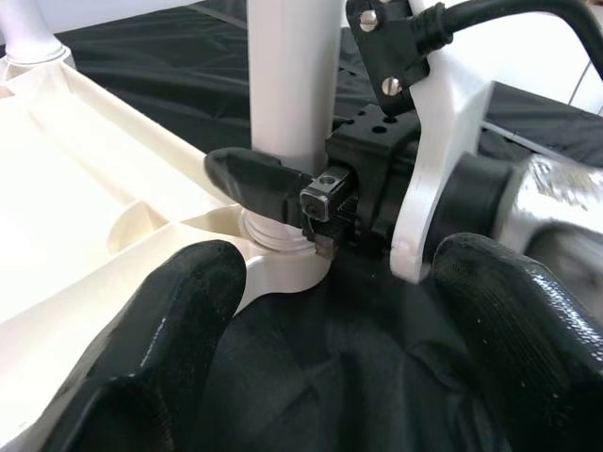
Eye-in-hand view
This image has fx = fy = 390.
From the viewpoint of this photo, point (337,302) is 21.0 cm away.
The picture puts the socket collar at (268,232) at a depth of 19.9 cm.
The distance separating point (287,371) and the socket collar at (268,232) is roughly 6.9 cm.
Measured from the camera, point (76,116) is 30.1 cm away.
